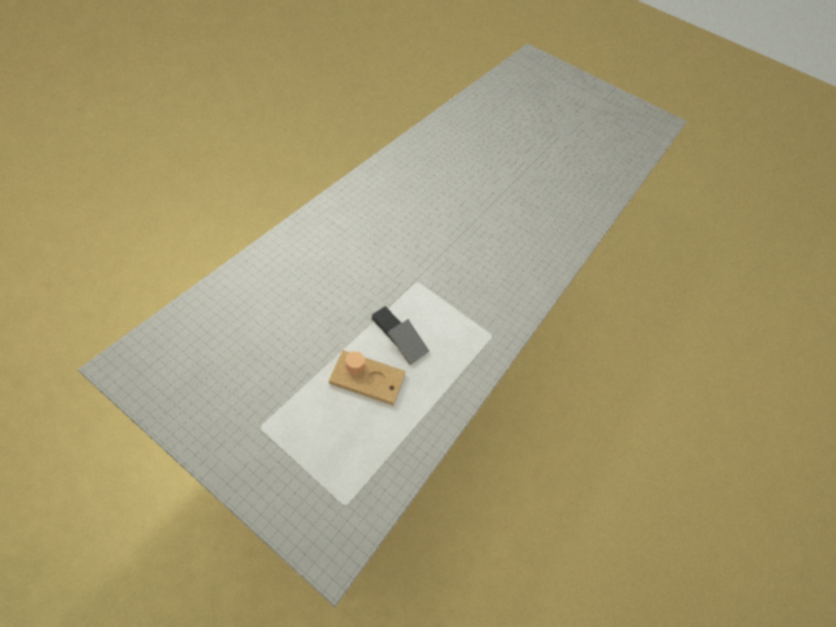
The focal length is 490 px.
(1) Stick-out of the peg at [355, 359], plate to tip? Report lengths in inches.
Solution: About 1.2 in.
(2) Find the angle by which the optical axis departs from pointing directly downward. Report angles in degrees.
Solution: About 35°.
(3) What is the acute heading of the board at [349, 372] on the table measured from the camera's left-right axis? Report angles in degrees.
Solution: About 17°.
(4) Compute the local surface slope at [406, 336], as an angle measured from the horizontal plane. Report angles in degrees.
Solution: About 23°.
